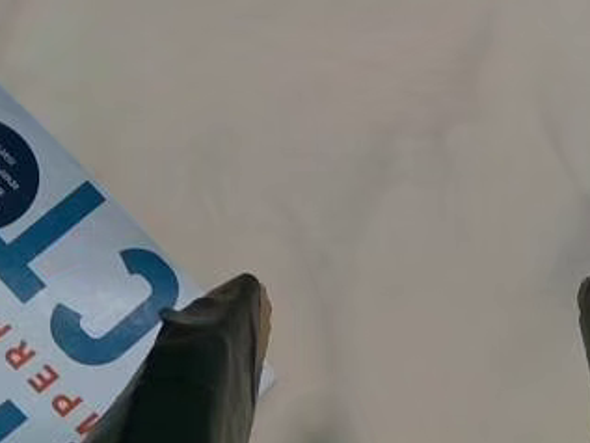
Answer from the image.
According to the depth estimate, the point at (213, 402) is 7 cm from the camera.
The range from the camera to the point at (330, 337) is 25 cm.
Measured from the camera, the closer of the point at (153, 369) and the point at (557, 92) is the point at (153, 369).
